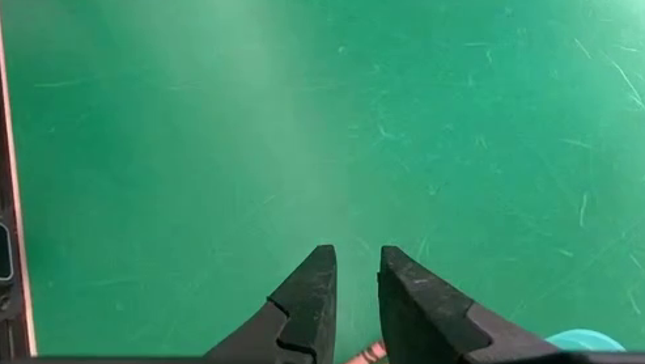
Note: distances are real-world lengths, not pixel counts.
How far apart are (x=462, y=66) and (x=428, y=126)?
52 mm

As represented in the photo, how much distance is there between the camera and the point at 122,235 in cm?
28.7

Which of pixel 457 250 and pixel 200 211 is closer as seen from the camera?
pixel 457 250

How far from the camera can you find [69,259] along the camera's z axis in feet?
0.942

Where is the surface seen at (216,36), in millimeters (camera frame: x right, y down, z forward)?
(-83, -114, 337)

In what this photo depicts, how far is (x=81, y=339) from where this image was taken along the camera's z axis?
26.5 centimetres

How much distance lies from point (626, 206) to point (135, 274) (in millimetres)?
302

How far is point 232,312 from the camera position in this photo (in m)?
0.256

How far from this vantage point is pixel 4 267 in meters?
0.276

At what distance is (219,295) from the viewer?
0.261m

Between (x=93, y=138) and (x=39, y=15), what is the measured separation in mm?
151

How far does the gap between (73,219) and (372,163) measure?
0.212 metres

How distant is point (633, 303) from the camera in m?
0.224

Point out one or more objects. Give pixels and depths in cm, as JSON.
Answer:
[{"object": "desk", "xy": [300, 121], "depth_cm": 29.7}]

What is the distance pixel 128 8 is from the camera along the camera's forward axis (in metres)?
0.364

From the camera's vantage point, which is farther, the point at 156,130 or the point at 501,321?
the point at 156,130

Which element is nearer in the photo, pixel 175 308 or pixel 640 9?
pixel 175 308

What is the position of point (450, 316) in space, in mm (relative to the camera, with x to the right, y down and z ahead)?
(21, 22, 69)
